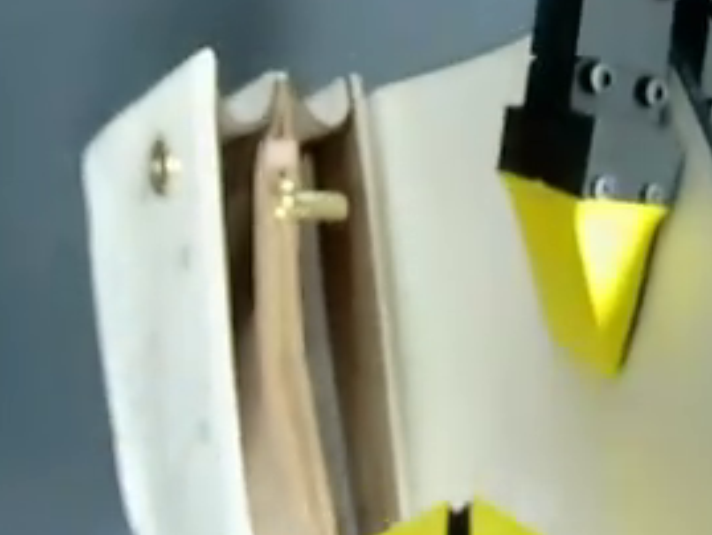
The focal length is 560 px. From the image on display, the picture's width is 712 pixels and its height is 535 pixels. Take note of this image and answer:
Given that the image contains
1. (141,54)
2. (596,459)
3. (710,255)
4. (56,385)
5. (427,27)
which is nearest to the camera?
(710,255)

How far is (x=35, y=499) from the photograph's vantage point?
0.20m

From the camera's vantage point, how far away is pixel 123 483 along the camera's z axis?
0.735ft

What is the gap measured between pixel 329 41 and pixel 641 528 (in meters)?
0.30

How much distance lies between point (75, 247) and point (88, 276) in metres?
0.01

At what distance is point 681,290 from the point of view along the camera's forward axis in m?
0.09

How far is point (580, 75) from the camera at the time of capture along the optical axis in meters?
0.08

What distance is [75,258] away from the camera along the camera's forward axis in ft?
0.76

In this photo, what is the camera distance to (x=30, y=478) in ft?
0.67

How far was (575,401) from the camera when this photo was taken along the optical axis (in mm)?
110

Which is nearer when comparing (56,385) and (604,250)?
(604,250)

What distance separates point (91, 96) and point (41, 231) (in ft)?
0.22

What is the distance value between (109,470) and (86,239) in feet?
0.34

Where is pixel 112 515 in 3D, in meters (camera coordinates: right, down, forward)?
(-0.115, 0.109, 0.223)

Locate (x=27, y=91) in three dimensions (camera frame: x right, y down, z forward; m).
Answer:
(-0.157, -0.082, 0.223)

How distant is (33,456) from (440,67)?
32.8cm

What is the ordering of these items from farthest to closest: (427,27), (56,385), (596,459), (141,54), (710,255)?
(427,27)
(141,54)
(56,385)
(596,459)
(710,255)

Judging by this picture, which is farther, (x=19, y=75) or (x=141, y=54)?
(x=141, y=54)

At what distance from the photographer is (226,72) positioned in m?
0.28

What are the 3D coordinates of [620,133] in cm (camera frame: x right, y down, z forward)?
(4.2, -2.2, 8.2)

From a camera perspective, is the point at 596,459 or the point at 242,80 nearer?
the point at 596,459

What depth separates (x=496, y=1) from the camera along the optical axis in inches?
15.64
